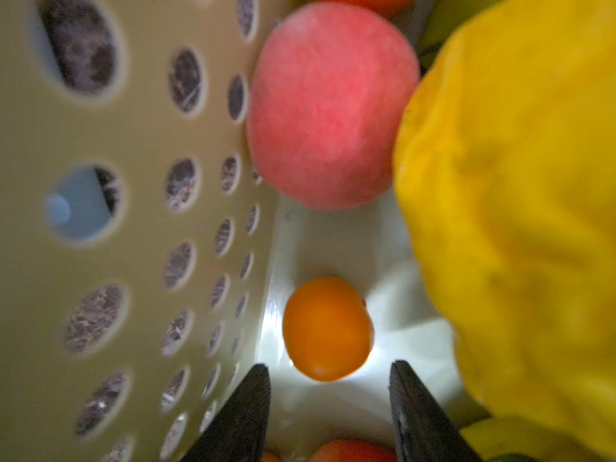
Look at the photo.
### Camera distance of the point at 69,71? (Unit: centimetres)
9.9 centimetres.

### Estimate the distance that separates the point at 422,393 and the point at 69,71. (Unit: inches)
6.1 inches.

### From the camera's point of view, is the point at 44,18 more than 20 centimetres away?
Nope.

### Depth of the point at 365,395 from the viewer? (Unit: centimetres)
12.1 centimetres.

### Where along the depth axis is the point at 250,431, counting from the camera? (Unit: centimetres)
7.7 centimetres.

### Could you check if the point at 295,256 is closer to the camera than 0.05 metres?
Nope.

